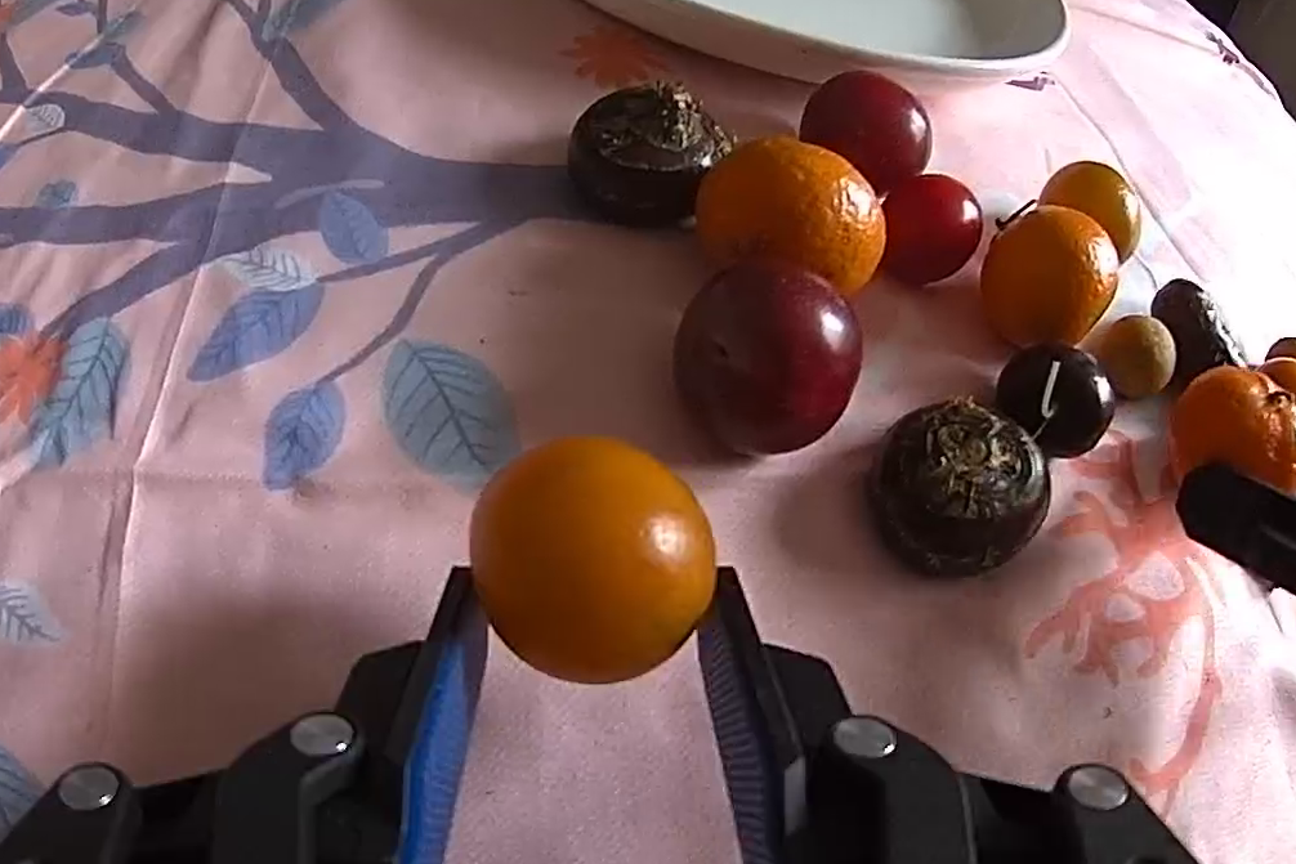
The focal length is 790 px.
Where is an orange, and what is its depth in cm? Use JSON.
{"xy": [593, 558], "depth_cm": 10.0}
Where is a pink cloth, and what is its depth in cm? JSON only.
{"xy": [75, 665], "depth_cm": 12.4}
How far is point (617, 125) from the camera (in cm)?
19.4
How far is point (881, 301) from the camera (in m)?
0.20
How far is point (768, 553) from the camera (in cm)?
15.8
